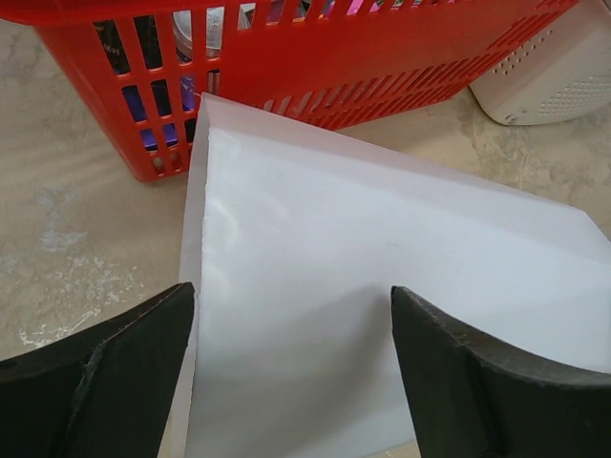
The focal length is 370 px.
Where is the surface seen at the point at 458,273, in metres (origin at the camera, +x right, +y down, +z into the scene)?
(0.070, 0.020, 0.177)

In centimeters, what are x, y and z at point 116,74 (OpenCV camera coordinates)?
(-9.3, -7.5, 17.7)

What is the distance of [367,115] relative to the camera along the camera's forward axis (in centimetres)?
40.0

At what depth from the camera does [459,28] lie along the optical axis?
273 mm

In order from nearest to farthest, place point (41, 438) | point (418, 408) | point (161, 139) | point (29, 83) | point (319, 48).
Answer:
point (41, 438) < point (418, 408) < point (319, 48) < point (161, 139) < point (29, 83)

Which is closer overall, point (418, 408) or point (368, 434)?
point (418, 408)

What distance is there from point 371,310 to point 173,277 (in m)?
0.22

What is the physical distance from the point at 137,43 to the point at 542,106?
0.46m

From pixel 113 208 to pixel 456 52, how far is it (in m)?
0.33

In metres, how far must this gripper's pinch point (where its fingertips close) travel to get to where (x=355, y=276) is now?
0.03

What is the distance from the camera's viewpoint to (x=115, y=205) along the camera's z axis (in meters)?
0.32

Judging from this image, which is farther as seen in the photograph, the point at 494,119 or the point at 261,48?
the point at 494,119

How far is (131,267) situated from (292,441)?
0.22 m

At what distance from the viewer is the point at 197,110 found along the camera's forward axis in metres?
0.24

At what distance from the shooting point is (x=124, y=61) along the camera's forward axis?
0.568ft

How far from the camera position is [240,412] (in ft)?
0.43

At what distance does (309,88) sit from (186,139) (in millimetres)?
99

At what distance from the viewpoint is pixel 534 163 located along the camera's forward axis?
49.1 cm

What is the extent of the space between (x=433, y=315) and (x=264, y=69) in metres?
0.18

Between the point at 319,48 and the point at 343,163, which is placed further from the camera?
the point at 319,48

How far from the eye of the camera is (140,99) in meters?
0.21

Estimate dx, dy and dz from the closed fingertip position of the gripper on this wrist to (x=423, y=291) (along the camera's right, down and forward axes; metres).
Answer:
(0.058, 0.002, 0.016)

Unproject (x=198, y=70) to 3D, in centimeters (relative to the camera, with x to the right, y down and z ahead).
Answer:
(-6.1, -8.7, 19.8)

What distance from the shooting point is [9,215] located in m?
0.29

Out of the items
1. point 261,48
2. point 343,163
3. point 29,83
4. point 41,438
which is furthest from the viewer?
point 29,83

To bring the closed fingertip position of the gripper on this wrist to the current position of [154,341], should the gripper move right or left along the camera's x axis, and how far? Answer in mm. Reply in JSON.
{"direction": "left", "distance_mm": 38}

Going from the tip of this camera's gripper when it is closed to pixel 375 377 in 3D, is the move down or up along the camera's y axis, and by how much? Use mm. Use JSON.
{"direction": "down", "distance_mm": 36}
